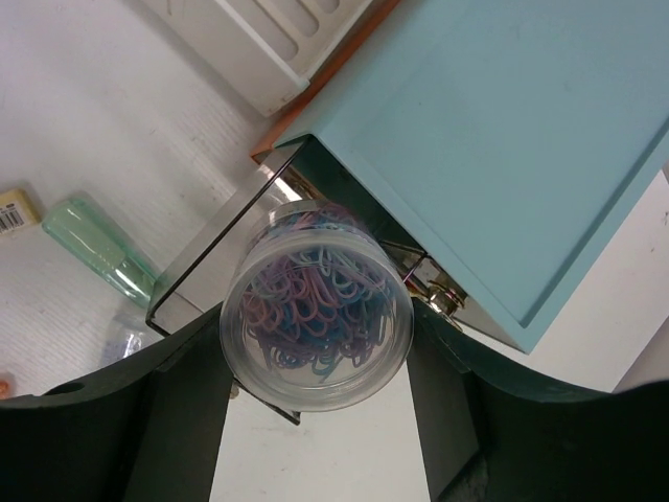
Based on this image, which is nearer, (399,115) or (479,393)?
(479,393)

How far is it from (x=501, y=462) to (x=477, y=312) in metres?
0.162

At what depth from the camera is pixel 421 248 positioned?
0.616 ft

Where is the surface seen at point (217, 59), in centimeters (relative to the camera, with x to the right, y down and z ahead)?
(-7.3, -12.1, 25.4)

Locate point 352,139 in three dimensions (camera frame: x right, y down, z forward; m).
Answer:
(0.006, -0.045, 0.163)

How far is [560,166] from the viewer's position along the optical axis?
0.687 ft

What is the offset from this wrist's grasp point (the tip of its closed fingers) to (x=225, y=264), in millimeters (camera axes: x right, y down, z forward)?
(-75, -12, 148)

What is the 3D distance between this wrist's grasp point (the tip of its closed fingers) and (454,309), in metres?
0.107

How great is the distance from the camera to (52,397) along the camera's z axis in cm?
6.8

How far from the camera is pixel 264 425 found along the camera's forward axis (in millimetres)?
328

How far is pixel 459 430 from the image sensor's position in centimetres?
8.4

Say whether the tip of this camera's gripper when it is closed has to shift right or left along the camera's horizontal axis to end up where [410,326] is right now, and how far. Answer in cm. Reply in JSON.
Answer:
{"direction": "right", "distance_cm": 2.8}

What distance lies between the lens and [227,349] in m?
0.127

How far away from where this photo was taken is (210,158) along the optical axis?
0.283m

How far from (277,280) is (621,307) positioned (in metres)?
0.493

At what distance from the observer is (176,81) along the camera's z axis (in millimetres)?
268

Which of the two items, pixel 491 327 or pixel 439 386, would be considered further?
pixel 491 327

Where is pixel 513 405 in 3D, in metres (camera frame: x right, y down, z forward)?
(0.025, 0.021, 0.058)

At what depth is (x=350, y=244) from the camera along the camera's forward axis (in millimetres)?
122

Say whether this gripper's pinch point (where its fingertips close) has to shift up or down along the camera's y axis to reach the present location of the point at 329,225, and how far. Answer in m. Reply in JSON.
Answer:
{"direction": "up", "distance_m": 0.028}

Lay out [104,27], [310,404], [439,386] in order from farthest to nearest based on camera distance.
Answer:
[104,27] → [310,404] → [439,386]

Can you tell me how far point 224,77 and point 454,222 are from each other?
0.189 metres

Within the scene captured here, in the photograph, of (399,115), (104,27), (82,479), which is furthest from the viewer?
(104,27)

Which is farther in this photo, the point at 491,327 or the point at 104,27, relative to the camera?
the point at 104,27

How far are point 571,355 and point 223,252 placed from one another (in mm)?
391

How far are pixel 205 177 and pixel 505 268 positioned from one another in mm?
200

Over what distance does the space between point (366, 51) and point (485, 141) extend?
0.069 m
